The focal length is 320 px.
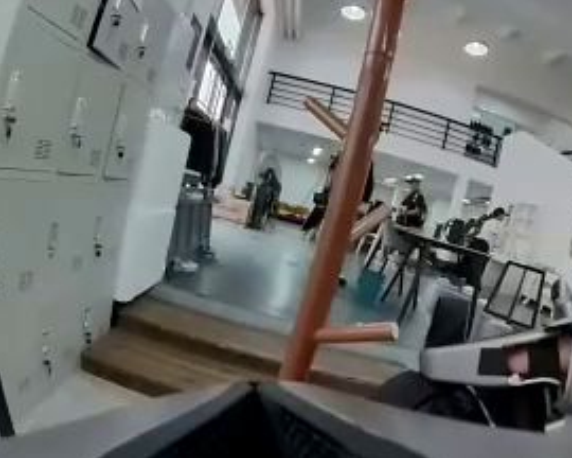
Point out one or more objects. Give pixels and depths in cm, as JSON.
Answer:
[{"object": "rack", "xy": [348, 136], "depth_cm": 31.9}]

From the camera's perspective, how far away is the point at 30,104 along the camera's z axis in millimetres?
718

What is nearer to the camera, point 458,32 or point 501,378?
point 501,378

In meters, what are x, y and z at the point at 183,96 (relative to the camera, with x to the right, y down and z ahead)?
(-0.932, -1.230, 2.727)

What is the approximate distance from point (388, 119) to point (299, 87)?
159.0 centimetres

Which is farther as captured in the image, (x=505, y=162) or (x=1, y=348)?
(x=505, y=162)

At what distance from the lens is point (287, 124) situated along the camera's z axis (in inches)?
210.58

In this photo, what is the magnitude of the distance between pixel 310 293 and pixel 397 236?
293.8cm

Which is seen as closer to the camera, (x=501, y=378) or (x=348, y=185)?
(x=501, y=378)

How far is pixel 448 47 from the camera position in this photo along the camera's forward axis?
15.464ft

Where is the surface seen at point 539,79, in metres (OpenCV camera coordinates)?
(4.410, -2.542, 4.533)

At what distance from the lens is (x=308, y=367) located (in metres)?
0.339

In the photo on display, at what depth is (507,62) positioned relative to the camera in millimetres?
4576

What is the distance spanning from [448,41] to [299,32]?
2.520 meters

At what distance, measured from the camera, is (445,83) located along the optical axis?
487.1 cm

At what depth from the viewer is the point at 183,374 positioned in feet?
4.855

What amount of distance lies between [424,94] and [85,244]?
214.09 inches

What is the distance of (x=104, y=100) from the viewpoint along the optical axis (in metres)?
1.059
